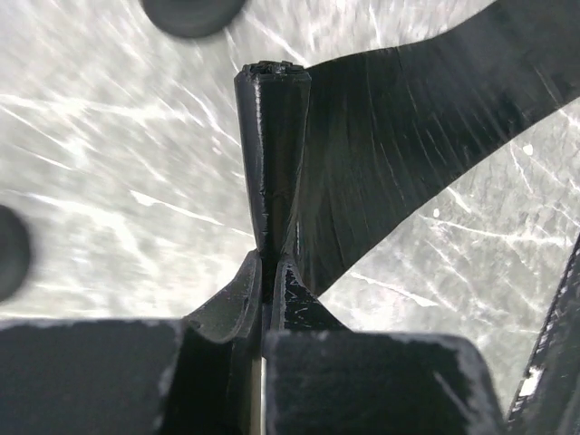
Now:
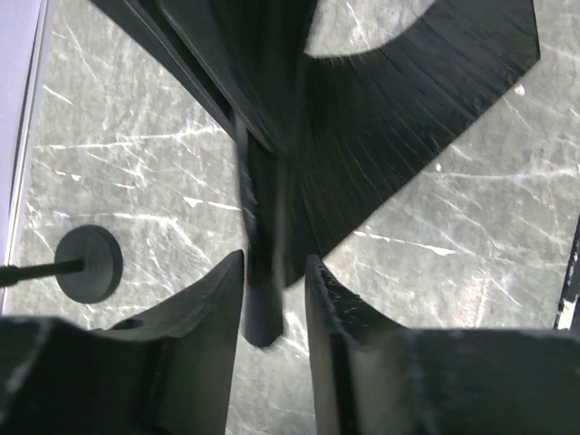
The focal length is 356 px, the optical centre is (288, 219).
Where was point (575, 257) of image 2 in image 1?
[548, 327]
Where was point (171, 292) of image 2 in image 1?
[98, 305]
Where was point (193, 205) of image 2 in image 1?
[146, 203]
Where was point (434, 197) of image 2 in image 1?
[426, 243]
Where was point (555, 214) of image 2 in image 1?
[538, 281]
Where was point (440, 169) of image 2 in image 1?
[438, 216]
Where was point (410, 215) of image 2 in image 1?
[399, 259]
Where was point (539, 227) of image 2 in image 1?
[521, 292]
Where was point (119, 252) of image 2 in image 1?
[29, 244]
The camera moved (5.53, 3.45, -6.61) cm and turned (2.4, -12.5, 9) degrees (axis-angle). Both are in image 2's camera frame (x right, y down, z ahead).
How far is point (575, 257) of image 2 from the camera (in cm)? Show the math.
Same point in image 1: (548, 327)
Lens distortion: small
With the camera's turn undone = (548, 327) rotated by (-2.4, 12.5, -9) degrees = (718, 311)
Shift in x = 718 − 575 = 143 px
Pixels from centre = 718 − 288 = 430 px
Depth = (focal length × move right − pixels from centre × move ahead) / shift = (356 × 5.53 − 430 × (-6.61)) / 143 = (1968.68 − (-2842.3)) / 143 = 4810.98 / 143 = 33.6 cm
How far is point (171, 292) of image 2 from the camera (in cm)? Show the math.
Same point in image 1: (98, 305)
Lens distortion: small
With the camera's turn undone = (98, 305) rotated by (-2.4, 12.5, -9) degrees = (202, 334)
Shift in y = 334 − 292 = 42 px
Pixels from centre = 334 − 219 = 115 px
Depth = (focal length × move down − pixels from centre × move ahead) / shift = (356 × 3.45 − 115 × (-6.61)) / 42 = (1228.2 − (-760.15)) / 42 = 1988.35 / 42 = 47.3 cm
